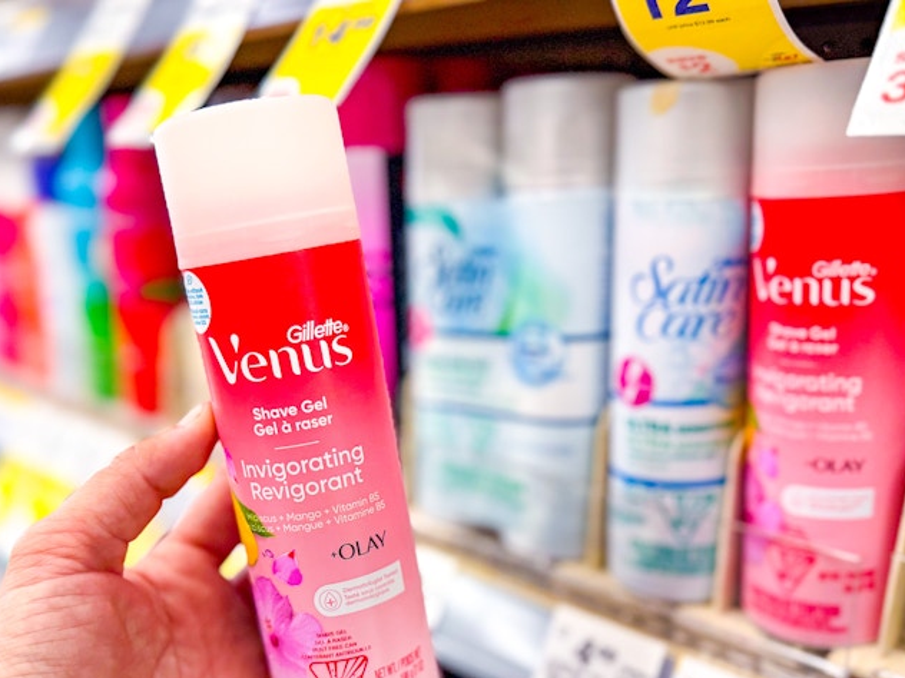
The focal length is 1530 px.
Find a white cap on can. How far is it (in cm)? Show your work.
Position in the image: (255, 179)
Edges: (165, 188), (347, 170)
Apparent size = sqrt((347 - 165)^2 + (188 - 170)^2) = 183 px
Real size: about 5.0 cm
Distance from the camera = focal length * real size / apparent size = 1530 * 5.0 / 183 = 41.8 cm
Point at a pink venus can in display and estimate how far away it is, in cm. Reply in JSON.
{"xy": [304, 422], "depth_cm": 42.7}
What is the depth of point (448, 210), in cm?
54.5
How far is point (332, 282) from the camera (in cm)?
42.4
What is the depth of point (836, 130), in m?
0.42
